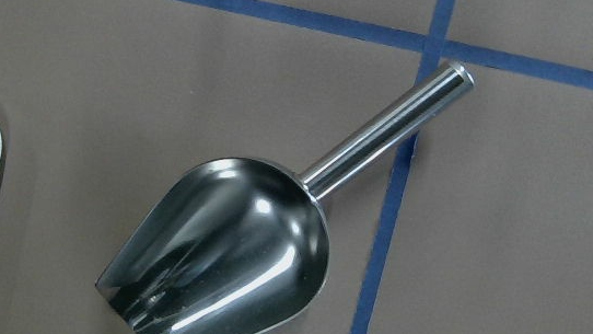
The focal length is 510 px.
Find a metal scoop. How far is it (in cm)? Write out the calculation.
Location: (221, 257)
Edges: (133, 330), (463, 68)
Apparent size = √((463 − 133)² + (330 − 68)²) = 421 px
True size ≈ 23.0 cm
Depth = focal length × true size ÷ apparent size = 510 × 23.0 ÷ 421 = 27.9 cm
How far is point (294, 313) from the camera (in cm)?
27.6
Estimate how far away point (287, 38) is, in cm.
29.8
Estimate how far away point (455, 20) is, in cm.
28.9
